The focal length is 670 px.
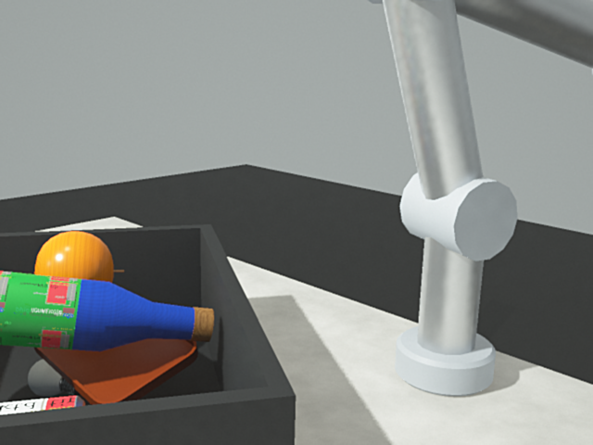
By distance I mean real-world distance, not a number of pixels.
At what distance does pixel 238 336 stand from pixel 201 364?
0.19 meters

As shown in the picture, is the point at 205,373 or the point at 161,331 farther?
the point at 205,373

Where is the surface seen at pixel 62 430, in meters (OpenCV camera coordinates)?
(-0.129, 0.115, 0.371)

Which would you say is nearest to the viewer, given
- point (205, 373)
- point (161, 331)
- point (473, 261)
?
point (161, 331)

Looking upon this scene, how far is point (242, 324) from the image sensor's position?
1.641 ft

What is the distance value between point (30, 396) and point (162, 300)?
19.0cm

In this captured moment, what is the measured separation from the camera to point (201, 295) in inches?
30.59

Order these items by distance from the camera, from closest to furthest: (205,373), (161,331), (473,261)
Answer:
(161,331), (473,261), (205,373)

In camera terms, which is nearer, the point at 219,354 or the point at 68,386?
the point at 68,386

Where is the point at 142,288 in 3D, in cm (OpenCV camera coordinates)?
(-17.5, 7.5, 76.1)

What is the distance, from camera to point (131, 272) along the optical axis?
753 millimetres

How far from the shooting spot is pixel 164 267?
76.1 cm

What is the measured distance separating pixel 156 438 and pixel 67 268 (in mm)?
273

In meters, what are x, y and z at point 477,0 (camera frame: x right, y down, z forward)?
(0.155, -0.189, 0.573)

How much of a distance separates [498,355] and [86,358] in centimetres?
42.9

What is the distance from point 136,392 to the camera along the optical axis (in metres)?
0.56

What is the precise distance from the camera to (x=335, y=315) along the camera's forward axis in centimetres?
83.0

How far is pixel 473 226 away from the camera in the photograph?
603mm

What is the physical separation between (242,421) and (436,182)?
306mm

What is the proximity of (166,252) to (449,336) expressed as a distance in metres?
0.32

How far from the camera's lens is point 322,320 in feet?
2.68

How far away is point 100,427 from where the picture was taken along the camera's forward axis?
1.233 ft
